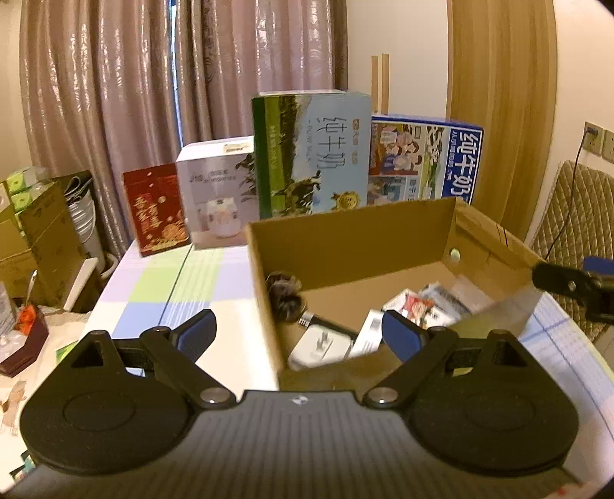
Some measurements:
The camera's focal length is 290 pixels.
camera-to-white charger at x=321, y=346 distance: 12 in
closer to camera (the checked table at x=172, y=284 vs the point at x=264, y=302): the point at x=264, y=302
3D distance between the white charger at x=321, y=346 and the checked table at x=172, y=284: 11 in
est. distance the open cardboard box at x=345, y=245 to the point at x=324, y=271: 2 in
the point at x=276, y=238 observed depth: 14 in
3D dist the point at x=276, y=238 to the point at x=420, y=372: 12 in
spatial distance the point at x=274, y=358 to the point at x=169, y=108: 53 in
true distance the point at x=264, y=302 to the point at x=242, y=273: 10 in
